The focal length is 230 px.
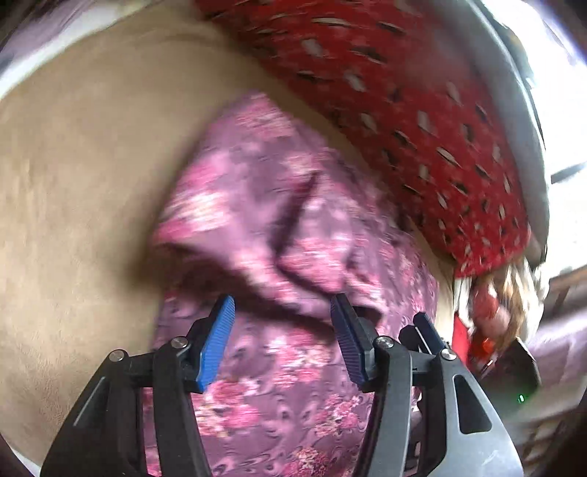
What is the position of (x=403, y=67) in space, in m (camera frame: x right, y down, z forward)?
(0.171, -0.251, 0.218)

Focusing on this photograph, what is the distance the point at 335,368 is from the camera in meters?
0.204

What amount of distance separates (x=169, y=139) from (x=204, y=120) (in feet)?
0.162

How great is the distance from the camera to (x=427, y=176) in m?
0.360

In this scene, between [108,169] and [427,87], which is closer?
[108,169]

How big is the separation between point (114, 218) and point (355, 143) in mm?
387

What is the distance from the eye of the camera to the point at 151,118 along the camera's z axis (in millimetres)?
182

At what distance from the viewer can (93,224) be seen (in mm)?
140

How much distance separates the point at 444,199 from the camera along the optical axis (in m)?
0.380

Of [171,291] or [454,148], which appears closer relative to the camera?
[171,291]

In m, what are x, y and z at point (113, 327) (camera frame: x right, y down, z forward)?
(-0.138, 0.069, 0.135)

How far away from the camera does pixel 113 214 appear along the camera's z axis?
0.151 metres

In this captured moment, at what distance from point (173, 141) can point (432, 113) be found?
0.363 meters

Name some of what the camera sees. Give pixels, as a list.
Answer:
- doll-like toy (492, 301)
- tan blanket (81, 176)

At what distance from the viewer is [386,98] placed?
275mm

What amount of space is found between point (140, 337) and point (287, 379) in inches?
5.15

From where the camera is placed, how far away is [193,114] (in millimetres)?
211
